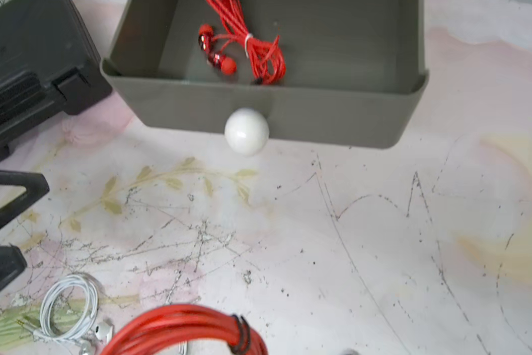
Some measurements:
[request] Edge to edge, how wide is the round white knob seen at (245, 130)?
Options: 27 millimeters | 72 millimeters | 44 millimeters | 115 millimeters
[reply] 27 millimeters
